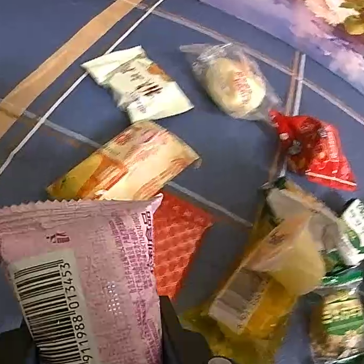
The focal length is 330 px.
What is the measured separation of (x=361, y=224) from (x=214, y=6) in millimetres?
335

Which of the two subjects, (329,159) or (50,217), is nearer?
(50,217)

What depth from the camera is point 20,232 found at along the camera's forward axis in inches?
3.33

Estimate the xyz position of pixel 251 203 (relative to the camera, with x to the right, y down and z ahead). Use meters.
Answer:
(0.057, 0.016, 0.264)

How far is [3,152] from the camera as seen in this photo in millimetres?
226

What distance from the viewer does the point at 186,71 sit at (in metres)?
0.33

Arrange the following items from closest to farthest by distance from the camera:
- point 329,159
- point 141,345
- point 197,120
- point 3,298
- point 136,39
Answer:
point 141,345 → point 3,298 → point 329,159 → point 197,120 → point 136,39

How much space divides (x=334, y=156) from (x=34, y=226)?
0.24 m

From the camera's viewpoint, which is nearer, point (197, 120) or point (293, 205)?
point (293, 205)

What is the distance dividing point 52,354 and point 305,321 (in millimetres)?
210

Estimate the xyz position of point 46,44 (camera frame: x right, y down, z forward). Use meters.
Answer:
(-0.132, -0.148, 0.300)

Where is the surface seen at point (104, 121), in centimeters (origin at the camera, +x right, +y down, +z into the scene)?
(-6.3, -5.1, 26.5)

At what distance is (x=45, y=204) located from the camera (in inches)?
3.60

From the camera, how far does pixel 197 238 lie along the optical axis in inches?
8.98

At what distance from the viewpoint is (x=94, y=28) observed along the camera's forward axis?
1.085 ft

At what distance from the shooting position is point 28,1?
1.115 ft

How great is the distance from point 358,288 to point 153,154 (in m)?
0.22

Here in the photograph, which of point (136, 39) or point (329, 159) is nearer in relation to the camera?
point (329, 159)

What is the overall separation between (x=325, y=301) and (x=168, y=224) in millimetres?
134

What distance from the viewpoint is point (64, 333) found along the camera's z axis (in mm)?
77

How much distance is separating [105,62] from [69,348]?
26.2 centimetres

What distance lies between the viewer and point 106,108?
0.27m

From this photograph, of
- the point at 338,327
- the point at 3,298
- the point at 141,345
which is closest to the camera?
the point at 141,345
